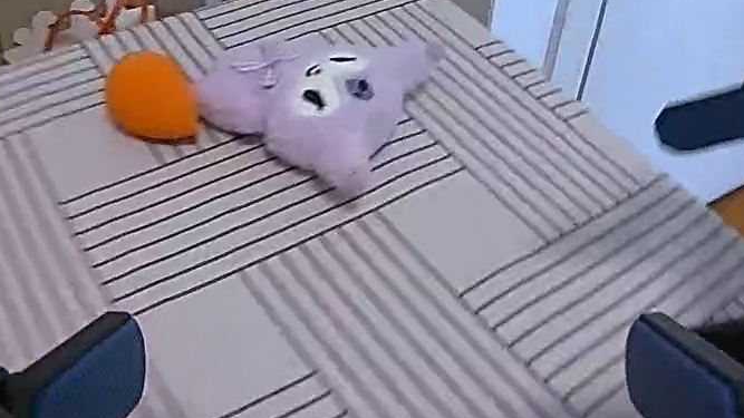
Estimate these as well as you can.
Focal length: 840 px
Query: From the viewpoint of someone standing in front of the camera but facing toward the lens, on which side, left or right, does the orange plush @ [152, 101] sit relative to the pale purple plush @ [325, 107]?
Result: Right.
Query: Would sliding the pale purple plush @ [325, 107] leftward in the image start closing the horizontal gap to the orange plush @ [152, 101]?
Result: Yes.
